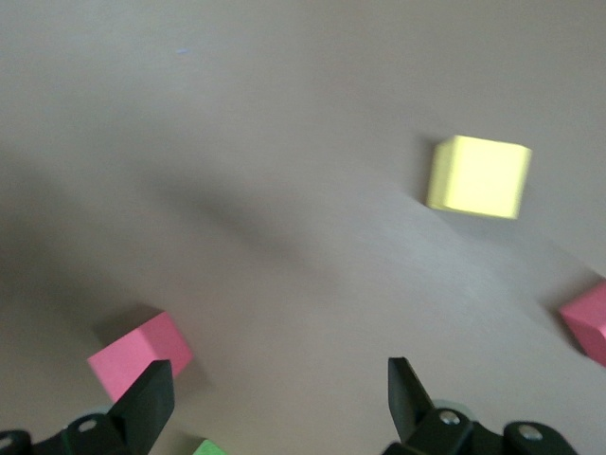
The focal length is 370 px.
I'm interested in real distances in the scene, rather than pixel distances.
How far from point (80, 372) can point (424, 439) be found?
1.433ft

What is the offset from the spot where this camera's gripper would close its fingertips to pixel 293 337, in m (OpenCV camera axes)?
(-0.002, 0.057, 0.229)

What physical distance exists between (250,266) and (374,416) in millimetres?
209

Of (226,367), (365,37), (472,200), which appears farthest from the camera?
(226,367)

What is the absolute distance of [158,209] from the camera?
393 mm

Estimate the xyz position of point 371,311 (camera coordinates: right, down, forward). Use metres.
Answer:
(0.070, 0.087, 0.385)

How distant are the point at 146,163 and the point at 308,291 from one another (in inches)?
8.68

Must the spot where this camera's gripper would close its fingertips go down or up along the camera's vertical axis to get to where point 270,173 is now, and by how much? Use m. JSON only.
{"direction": "up", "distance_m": 0.117}

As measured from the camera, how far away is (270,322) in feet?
1.289

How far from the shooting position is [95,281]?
401 millimetres

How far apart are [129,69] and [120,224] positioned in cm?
16.5

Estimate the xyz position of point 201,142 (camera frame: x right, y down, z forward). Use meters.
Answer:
(-0.110, -0.091, 0.386)

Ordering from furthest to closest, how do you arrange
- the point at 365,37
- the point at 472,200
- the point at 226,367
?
1. the point at 226,367
2. the point at 365,37
3. the point at 472,200

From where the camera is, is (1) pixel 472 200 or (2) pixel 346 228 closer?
(1) pixel 472 200

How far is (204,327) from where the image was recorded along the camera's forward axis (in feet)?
1.304

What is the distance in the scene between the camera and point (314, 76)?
376 millimetres

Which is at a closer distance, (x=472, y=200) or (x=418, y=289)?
(x=472, y=200)

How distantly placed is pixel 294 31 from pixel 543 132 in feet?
0.891

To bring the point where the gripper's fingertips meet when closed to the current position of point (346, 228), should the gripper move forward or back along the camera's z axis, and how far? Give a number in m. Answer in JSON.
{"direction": "forward", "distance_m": 0.219}

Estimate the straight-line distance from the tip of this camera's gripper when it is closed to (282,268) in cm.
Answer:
22.6

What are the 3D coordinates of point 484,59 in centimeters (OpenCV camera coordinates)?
(18.0, -17.1, 36.5)

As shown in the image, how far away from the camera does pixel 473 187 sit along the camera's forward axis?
31.6 cm

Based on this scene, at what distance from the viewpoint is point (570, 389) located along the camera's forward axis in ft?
1.240

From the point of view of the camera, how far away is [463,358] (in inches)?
15.06

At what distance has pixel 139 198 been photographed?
393 mm

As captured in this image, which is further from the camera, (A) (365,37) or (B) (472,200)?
(A) (365,37)

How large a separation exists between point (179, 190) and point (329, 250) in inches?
6.80
